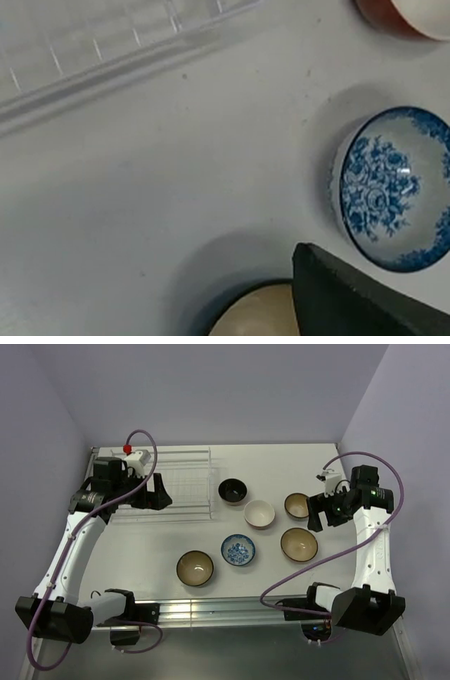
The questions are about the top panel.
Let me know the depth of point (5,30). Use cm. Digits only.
34.7

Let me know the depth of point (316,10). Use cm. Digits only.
45.3

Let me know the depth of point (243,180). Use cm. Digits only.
42.4

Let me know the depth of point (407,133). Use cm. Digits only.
44.7

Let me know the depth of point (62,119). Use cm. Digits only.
36.3

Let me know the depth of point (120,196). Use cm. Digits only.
38.1

